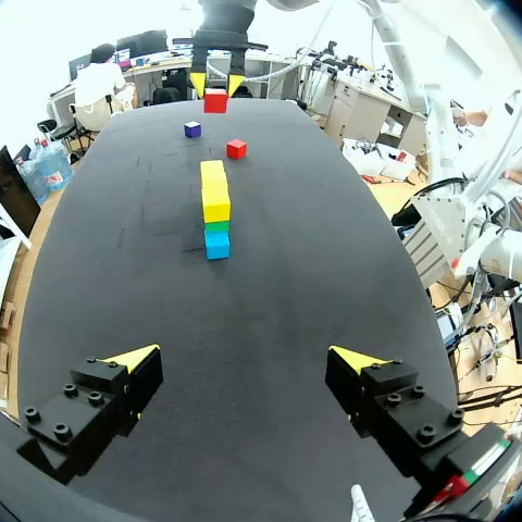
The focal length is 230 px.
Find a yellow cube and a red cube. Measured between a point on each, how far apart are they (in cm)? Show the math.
Yellow cube: at (214, 198), depth ≈ 25.5 cm
Red cube: at (214, 97), depth ≈ 24.0 cm
Gap across the image ≈ 14.4 cm
Depth gap = 25.5 - 24.0 = 1.5 cm
Distance = √(gap across the image² + depth gap²) = √(14.4² + 1.5²) = 14.5 cm
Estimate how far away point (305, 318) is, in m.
0.282
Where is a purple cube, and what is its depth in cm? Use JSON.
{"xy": [193, 129], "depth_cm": 47.8}
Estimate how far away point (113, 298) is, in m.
0.275
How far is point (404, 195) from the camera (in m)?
1.722
